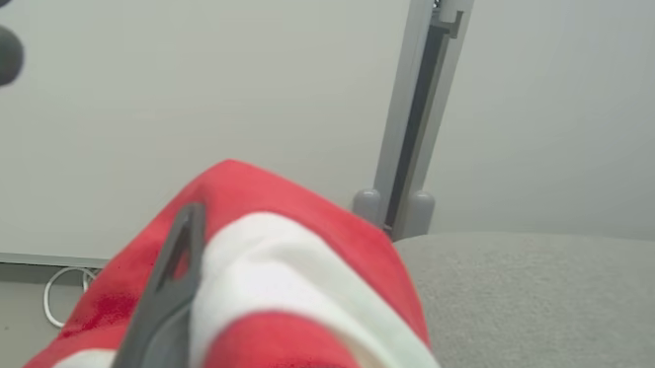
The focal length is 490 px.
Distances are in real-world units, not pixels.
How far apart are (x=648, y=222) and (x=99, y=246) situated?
0.878 metres

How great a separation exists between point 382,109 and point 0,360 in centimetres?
68.4

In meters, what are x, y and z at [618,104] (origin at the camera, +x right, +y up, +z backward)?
(0.390, 0.109, -0.756)

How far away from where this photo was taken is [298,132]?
0.718 meters

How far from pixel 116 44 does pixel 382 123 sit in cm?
39.0

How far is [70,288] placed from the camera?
79.8 centimetres

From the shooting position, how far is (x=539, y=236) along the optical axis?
0.513 m

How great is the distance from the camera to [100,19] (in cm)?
60.2

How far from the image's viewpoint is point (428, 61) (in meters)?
0.703

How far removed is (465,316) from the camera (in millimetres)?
372

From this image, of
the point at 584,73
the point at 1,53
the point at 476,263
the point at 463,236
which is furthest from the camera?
the point at 584,73

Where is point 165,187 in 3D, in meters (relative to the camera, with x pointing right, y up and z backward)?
(-0.251, -0.006, -0.725)

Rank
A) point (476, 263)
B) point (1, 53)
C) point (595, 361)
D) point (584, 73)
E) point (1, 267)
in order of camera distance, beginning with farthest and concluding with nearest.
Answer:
point (1, 267)
point (584, 73)
point (476, 263)
point (595, 361)
point (1, 53)

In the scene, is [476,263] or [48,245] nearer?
[476,263]

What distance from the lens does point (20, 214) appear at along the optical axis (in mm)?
714

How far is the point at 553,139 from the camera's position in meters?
0.772

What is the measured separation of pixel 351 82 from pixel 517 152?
268 mm

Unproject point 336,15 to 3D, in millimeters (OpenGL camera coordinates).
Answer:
(9, 219, -649)

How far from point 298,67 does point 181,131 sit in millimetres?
192

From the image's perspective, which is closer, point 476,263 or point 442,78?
point 476,263

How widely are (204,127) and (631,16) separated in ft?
1.867

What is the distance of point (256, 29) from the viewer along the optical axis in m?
0.640

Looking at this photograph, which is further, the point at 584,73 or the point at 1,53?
the point at 584,73
